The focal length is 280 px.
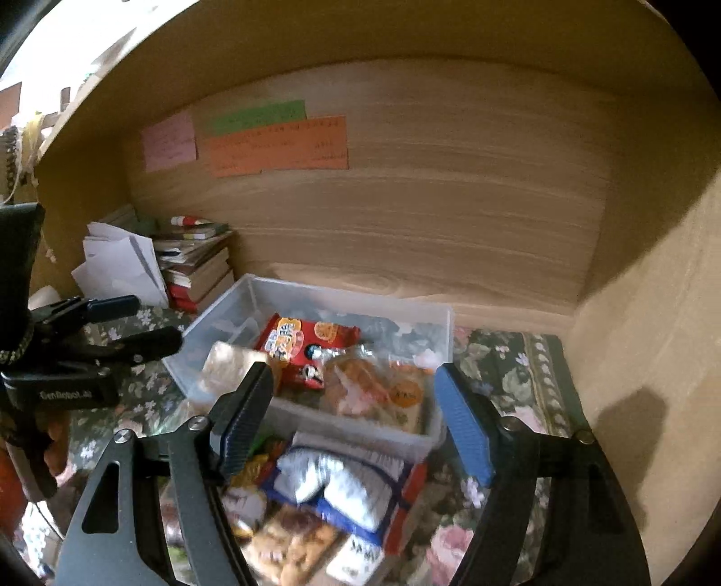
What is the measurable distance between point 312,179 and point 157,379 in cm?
31.9

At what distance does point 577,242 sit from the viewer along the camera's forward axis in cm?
24.6

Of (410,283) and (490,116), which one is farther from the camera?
(410,283)

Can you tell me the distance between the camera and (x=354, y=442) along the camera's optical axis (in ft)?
0.606

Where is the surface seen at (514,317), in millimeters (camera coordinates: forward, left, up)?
(328, -216, -24)

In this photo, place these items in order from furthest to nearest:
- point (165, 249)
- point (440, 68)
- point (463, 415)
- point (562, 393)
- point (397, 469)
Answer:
point (165, 249) → point (562, 393) → point (440, 68) → point (397, 469) → point (463, 415)

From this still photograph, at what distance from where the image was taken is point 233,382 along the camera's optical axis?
0.761 ft

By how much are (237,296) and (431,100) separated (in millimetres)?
314

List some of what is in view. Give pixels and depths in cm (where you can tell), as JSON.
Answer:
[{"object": "clear bin", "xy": [444, 325]}, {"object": "floral cloth", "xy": [518, 361], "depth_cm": 29.2}]

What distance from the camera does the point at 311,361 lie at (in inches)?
10.93

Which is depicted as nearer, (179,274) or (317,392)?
(317,392)

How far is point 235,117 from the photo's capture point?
286 mm

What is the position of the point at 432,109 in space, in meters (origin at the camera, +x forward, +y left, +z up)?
(0.230, -0.081, 0.195)

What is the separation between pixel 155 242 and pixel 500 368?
0.502 meters

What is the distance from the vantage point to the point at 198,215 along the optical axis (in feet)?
1.280

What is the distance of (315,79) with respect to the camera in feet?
0.784

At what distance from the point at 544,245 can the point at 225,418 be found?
0.341 meters

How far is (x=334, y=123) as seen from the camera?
0.878 ft
